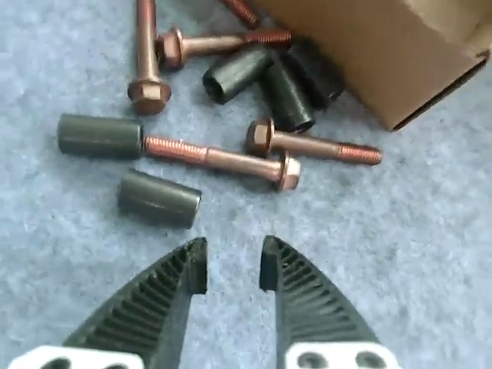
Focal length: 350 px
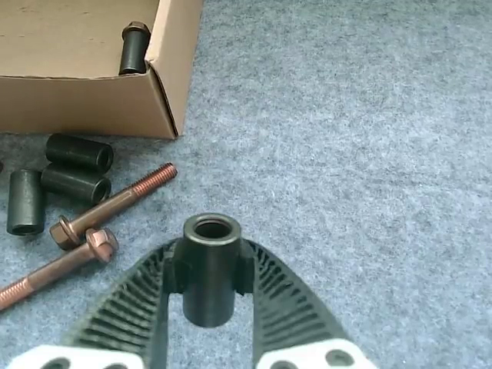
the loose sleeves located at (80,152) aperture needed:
16 millimeters
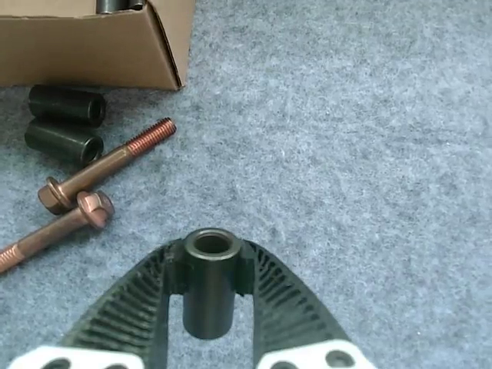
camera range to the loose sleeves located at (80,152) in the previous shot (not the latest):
202 millimeters
